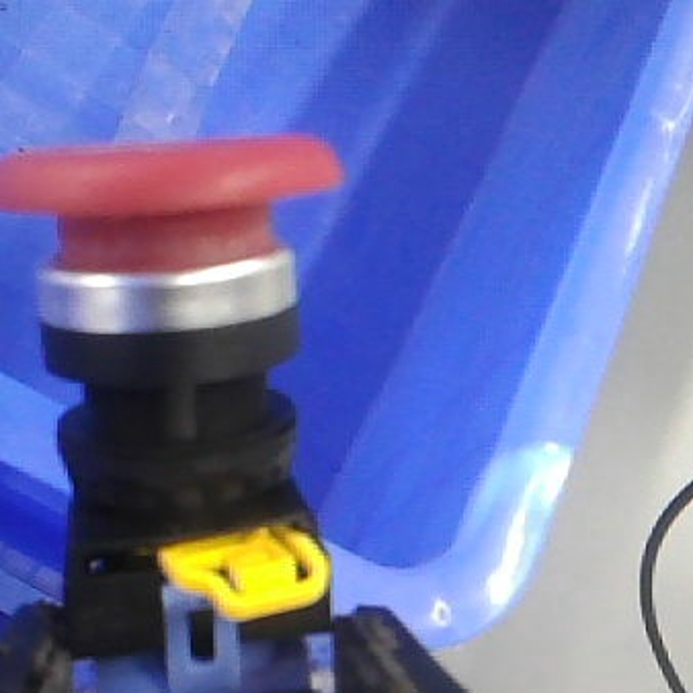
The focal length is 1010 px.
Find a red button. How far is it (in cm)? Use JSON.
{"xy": [140, 206], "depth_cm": 10.2}
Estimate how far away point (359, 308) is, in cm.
41.2
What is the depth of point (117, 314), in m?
0.107
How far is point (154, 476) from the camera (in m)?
0.112
